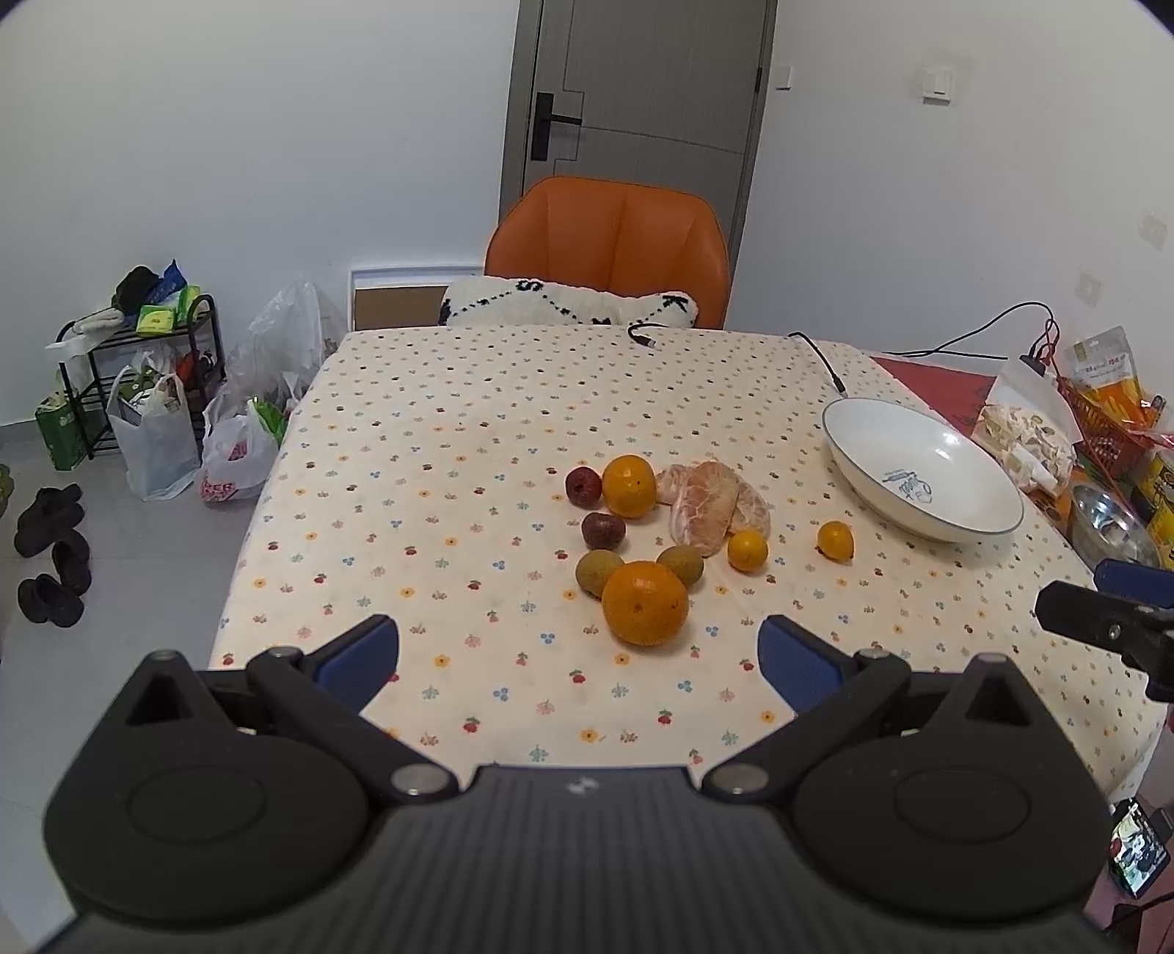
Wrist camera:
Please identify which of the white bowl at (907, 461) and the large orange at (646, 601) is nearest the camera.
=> The large orange.
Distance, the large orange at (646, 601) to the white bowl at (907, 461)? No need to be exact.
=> 14 inches.
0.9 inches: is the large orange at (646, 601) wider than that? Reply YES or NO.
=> YES.
